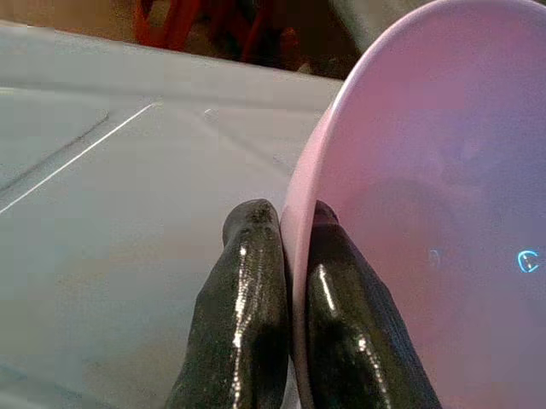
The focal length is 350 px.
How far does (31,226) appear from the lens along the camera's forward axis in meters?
0.098

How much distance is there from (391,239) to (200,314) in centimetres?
9.4

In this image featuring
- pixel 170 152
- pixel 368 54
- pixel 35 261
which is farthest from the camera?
pixel 170 152

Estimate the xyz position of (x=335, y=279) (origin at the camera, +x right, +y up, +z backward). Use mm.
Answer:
(11, -14, -62)

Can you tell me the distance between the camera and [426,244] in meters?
0.143

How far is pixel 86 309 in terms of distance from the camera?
0.094 metres

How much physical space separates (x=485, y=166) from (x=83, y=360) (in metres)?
0.156

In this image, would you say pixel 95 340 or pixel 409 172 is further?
pixel 409 172

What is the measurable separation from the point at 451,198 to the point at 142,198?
0.122 meters

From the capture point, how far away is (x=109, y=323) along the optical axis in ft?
0.312

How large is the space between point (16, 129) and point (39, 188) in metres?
0.022

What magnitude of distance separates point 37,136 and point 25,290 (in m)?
0.049

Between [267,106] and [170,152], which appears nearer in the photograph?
[170,152]

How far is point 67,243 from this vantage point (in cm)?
10.0

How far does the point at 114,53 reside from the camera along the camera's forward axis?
141mm

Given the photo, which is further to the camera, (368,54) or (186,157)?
(186,157)

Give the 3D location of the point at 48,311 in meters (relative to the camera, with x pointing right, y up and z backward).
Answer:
(-0.059, -0.029, -0.090)

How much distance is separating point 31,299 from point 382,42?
0.106 m

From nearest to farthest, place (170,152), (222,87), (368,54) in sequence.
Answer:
(368,54)
(170,152)
(222,87)

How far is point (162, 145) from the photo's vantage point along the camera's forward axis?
0.429 ft

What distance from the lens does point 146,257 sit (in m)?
0.108

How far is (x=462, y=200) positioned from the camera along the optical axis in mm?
146

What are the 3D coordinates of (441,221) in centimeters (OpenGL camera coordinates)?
(7.1, -0.9, -14.5)
